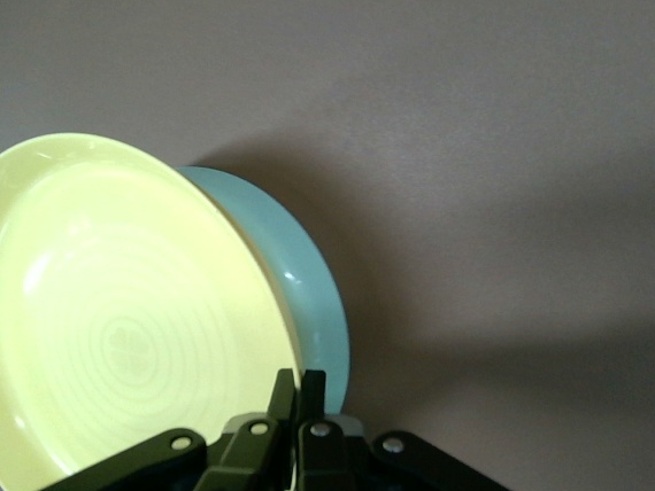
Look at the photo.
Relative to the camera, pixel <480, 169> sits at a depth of 18 cm.
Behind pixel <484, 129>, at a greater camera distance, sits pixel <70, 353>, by 4 cm.
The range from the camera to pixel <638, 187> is 16 cm.
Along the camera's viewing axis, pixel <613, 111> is 16 cm out.
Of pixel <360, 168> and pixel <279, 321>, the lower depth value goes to pixel <279, 321>.
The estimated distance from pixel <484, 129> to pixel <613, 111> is 4 cm.
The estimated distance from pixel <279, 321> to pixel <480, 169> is 10 cm.
